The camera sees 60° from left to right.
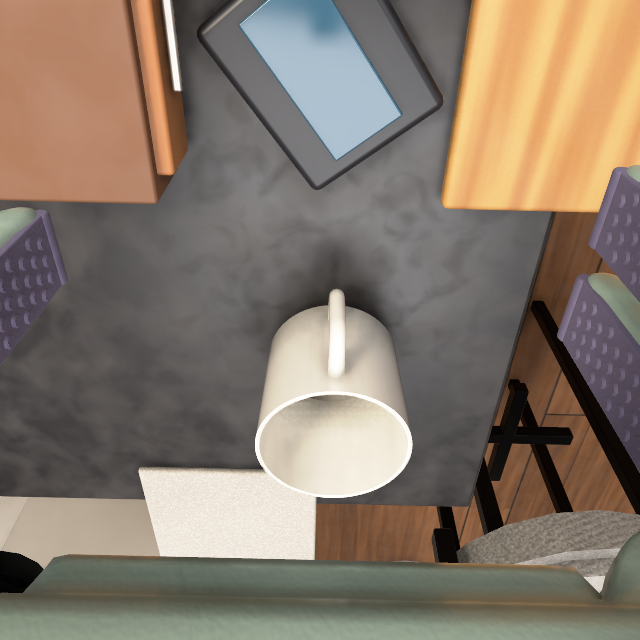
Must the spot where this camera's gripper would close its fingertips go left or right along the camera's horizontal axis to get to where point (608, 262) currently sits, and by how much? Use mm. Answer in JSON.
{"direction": "right", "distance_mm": 61}

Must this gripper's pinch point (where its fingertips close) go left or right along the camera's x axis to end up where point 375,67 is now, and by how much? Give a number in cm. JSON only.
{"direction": "right", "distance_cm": 3.2}

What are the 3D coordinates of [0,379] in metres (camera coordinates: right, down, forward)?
(-0.285, 0.053, 0.498)

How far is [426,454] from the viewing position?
551 mm

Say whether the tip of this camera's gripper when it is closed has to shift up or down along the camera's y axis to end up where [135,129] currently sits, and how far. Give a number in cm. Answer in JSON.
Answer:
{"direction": "up", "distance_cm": 8.9}

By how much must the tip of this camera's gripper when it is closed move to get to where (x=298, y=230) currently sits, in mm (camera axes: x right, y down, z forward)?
(-16, -50, 279)

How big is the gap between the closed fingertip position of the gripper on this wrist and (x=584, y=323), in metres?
0.062

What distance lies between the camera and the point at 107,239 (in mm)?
415

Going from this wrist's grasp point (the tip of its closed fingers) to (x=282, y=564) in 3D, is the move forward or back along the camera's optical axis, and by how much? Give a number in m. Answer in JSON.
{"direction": "back", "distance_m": 0.084}

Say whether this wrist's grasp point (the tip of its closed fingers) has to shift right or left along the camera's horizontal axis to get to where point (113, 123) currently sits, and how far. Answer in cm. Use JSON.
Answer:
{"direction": "left", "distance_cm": 11.3}

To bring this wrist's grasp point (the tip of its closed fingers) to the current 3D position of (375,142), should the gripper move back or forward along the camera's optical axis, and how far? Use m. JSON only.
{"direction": "forward", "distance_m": 0.221}

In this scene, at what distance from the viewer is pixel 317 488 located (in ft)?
1.396

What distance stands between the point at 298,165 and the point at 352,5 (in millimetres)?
96

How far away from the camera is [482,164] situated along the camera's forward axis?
364mm

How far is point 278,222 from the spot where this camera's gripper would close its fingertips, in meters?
0.283

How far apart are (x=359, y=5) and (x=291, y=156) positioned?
0.307ft

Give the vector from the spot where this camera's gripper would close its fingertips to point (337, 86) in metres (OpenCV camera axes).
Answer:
(0.010, -0.121, 0.199)

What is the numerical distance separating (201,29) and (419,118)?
137 mm

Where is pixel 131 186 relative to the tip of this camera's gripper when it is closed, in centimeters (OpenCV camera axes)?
(-11.0, -6.2, 19.7)

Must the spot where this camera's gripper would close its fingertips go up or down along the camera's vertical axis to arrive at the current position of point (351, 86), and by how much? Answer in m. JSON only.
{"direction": "up", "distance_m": 0.121}
